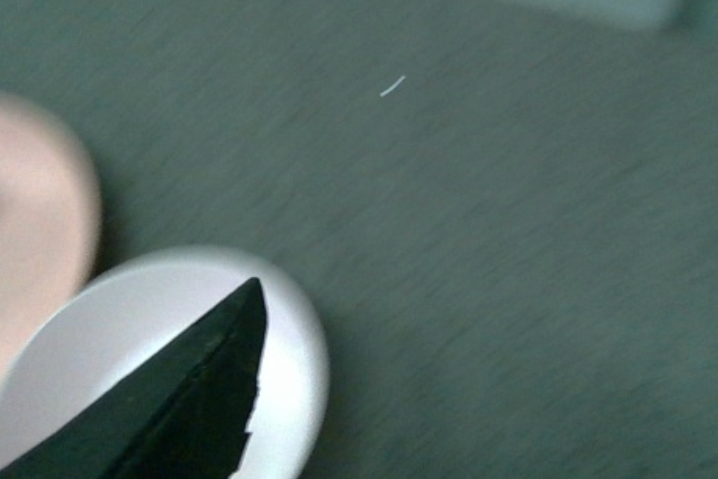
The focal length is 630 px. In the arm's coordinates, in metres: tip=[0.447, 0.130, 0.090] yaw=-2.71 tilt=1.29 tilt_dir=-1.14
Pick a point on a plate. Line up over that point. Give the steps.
Plate: pixel (124, 318)
Spot straight below the gripper: below the image
Gap right in the image ≈ -0.142 m
Gap up in the image ≈ 0.077 m
Image right, in the arm's axes = (cos(yaw), sin(yaw)) = (cos(-2.71), sin(-2.71)) = (-0.908, -0.418)
Image up, in the arm's axes = (-sin(yaw), cos(yaw)) = (0.418, -0.908)
Move = gap right · image right + gap up · image up = -0.142 · (-0.908, -0.418) + 0.077 · (0.418, -0.908) = (0.161, -0.011) m
New position = tip + move = (0.447, 0.130) + (0.161, -0.011) = (0.608, 0.119) m
Distance to move = √(0.161² + (-0.011)²) = 0.161 m
Lined up to begin with (within 0.02 m)? 0.161 ≥ 0.02, so no
